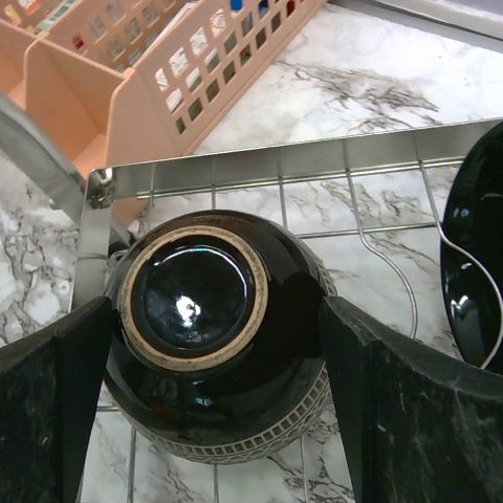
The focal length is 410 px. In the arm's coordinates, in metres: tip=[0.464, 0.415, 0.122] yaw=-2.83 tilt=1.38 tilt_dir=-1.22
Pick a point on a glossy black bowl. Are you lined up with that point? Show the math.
Glossy black bowl: pixel (216, 372)
Spot straight below the gripper: (216, 304)
Offset right in the image ≈ 0.001 m
Offset up in the image ≈ -0.026 m
Image right, in the arm's axes = (cos(yaw), sin(yaw)) = (cos(-2.83), sin(-2.83)) = (-0.952, -0.307)
Image up, in the arm's axes = (-sin(yaw), cos(yaw)) = (0.307, -0.952)
Move = offset right * image right + offset up * image up = 0.001 * (-0.952, -0.307) + (-0.026) * (0.307, -0.952) = (-0.009, 0.024) m
Goal = tip + move = (0.464, 0.415) + (-0.009, 0.024) = (0.455, 0.439) m
Distance to move = sqrt((-0.009)^2 + 0.024^2) = 0.026 m
Lined up (within 0.02 m)? 0.026 >= 0.02, so no
